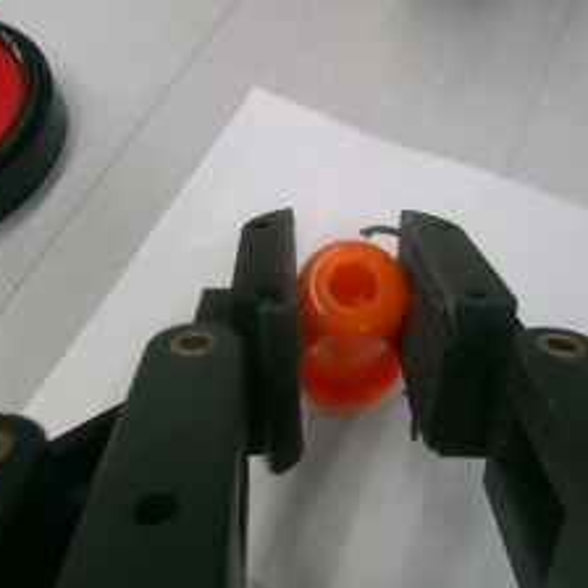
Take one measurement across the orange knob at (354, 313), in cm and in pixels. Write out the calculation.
Actual span ≈ 3.1 cm
Edge pixels: (354, 242), (354, 408)
Apparent span = 408 − 242 = 166 px
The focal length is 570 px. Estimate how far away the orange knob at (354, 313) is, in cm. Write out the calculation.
Distance = focal length × actual span ÷ apparent span = 570 × 3.1 ÷ 166 = 10.6 cm
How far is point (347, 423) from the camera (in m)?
0.112
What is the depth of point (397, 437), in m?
0.114
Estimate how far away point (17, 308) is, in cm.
12.7
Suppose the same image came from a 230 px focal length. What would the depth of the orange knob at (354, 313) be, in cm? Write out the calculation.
Distance = focal length × actual span ÷ apparent span = 230 × 3.1 ÷ 166 = 4.3 cm
